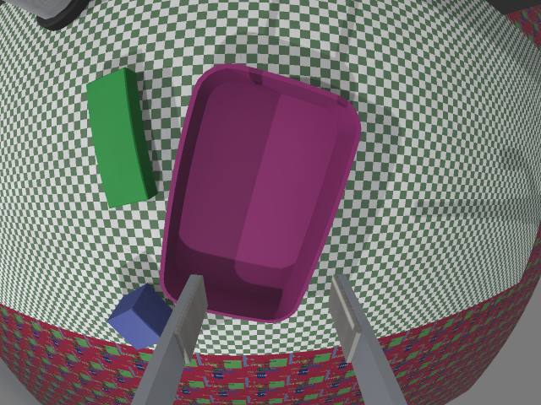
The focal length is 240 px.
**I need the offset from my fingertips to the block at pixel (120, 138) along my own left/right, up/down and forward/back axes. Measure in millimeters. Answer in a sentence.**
Travel 128 mm to the left, 71 mm up and 98 mm forward.

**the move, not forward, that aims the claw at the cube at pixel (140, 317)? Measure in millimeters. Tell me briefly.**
128 mm to the left and 100 mm down.

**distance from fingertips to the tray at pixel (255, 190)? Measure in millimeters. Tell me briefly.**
Approximately 131 mm.

